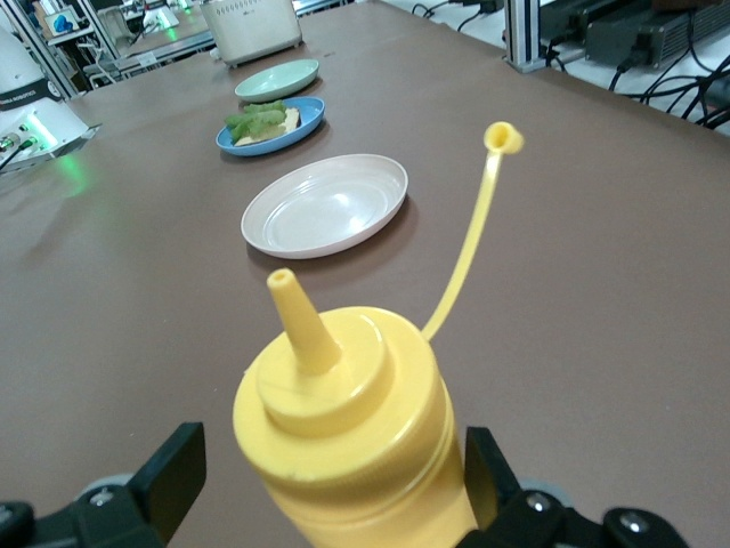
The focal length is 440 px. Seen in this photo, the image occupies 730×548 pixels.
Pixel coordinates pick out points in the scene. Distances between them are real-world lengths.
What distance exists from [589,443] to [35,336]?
21.44 inches

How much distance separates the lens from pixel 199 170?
735 millimetres

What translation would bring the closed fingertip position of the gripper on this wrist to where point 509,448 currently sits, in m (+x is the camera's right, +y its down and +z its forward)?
(0.096, 0.044, 0.100)

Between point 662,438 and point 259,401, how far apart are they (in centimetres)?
24.0

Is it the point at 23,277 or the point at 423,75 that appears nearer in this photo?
the point at 23,277

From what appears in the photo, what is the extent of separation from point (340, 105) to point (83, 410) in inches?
24.95

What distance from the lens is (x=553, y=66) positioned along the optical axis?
715 mm

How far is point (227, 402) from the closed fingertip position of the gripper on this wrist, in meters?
0.210

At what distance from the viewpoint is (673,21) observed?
58.3cm

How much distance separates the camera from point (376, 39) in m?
1.120

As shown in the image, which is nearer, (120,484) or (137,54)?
(120,484)

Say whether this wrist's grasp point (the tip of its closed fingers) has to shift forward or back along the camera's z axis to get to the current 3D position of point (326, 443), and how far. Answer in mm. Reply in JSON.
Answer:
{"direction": "back", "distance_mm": 59}

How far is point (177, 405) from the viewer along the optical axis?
0.355m

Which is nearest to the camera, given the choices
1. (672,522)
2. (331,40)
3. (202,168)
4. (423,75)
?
(672,522)

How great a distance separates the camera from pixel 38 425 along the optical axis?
37.7 centimetres

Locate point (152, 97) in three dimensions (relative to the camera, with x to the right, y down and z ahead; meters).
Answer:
(-0.623, -0.515, 1.265)

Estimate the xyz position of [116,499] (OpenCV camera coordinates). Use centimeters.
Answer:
(-5.9, 5.3, 10.3)

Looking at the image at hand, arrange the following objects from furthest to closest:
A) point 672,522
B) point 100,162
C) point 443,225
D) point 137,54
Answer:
point 137,54 > point 100,162 > point 443,225 > point 672,522

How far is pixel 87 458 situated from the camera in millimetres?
336

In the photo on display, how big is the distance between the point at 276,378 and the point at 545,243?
33.7cm

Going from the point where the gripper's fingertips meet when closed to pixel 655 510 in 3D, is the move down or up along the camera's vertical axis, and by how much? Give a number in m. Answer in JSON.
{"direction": "down", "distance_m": 0.059}

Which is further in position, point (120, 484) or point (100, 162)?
point (100, 162)

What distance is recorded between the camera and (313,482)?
0.329 feet

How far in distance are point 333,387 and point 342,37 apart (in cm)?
133.9

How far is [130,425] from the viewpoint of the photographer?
351 mm

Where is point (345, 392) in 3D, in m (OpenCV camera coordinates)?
(-0.005, 0.028, 0.105)

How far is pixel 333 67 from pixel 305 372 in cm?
103.2
